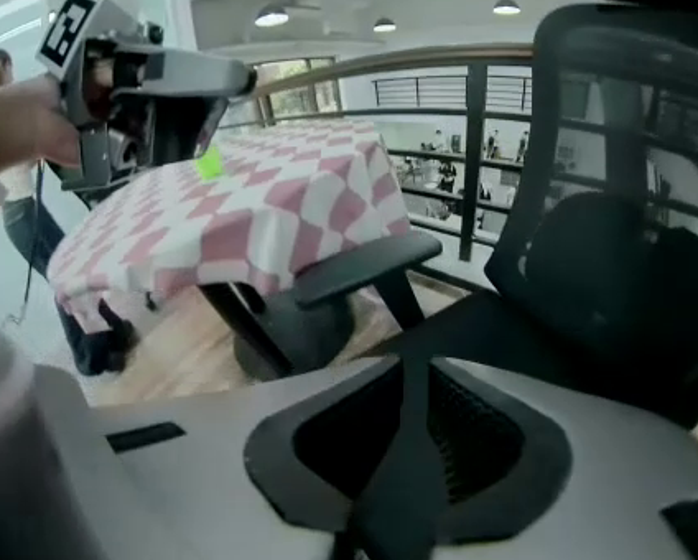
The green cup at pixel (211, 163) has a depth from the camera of 19.3 in.
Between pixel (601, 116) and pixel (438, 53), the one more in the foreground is pixel (601, 116).
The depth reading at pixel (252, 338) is 30.2 in.
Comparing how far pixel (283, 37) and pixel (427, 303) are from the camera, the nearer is pixel (427, 303).
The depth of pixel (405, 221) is 26.1 in.
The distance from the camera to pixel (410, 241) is 15.8 in.
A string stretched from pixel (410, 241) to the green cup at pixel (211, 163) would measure 17.9 in.
